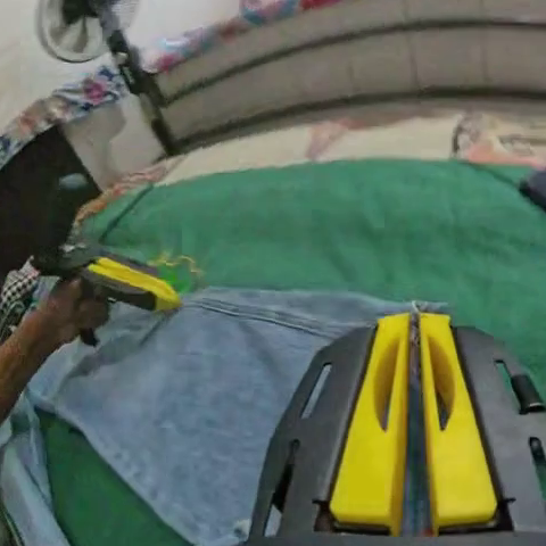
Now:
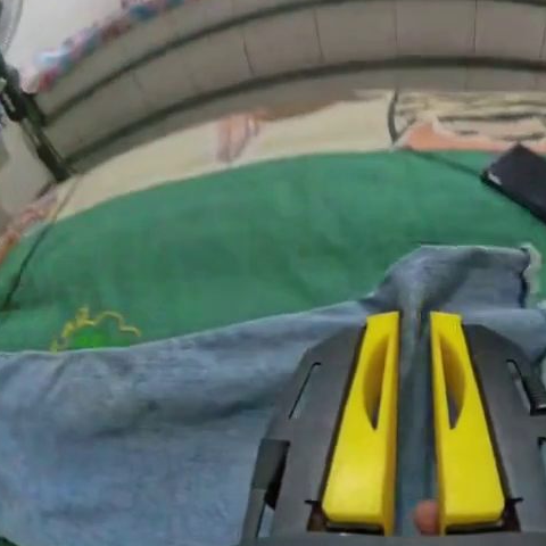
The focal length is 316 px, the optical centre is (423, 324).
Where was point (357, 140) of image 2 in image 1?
[421, 150]
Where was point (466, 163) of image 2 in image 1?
[511, 176]
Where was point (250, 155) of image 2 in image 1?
[330, 154]
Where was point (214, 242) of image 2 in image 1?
[281, 217]
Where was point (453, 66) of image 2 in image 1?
[538, 99]
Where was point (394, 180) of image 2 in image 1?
[440, 184]
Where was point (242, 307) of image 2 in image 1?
[287, 268]
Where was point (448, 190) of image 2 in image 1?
[486, 197]
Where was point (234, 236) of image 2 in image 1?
[298, 214]
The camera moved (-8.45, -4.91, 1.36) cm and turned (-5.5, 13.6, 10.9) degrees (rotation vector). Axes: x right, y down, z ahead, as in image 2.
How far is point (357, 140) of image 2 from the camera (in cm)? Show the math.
In image 1: (421, 150)
Lens distortion: too large to triangulate
Depth ≈ 50.4 cm
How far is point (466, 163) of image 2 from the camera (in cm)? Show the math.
In image 1: (511, 176)
Lens distortion: too large to triangulate
Depth ≈ 42.8 cm
